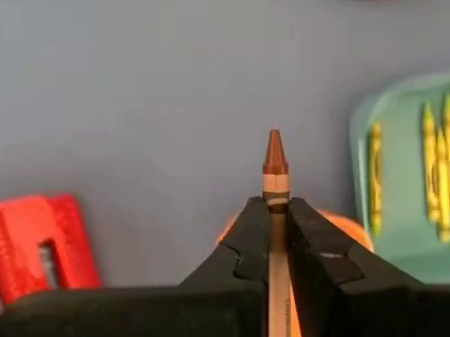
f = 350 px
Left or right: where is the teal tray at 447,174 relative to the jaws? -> right
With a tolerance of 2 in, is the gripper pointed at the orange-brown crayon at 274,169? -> Yes.
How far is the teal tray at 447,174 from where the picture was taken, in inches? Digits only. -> 10.4
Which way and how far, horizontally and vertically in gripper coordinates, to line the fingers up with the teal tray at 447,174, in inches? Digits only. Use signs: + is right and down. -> 5.7, 1.8
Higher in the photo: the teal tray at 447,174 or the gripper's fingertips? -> The teal tray at 447,174.
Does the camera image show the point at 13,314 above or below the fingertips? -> Below.
